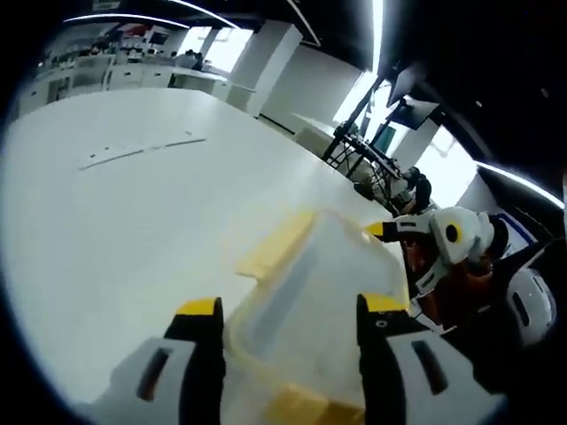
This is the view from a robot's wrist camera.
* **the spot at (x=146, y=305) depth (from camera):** 11.0 cm
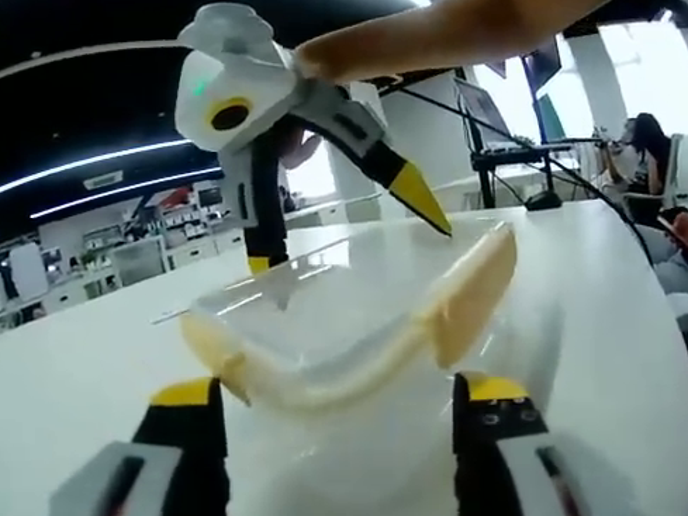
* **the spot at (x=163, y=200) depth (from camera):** 487.6 cm
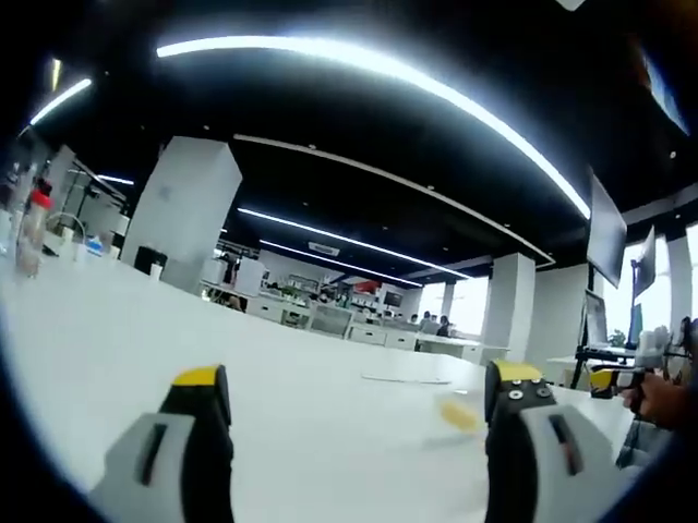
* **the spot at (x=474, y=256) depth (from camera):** 469.3 cm
